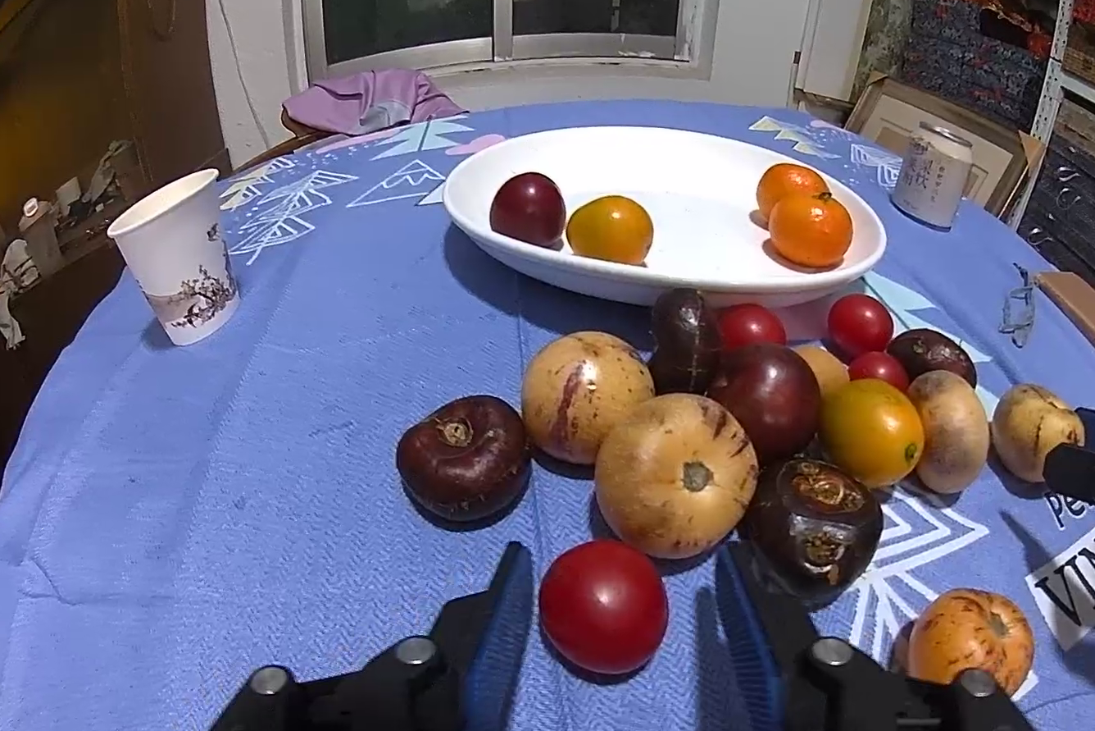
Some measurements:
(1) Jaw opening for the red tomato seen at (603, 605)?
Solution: 1.2 in
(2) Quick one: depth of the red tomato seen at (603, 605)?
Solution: 4.2 in
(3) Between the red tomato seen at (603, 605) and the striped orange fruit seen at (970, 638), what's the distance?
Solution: 3.7 in
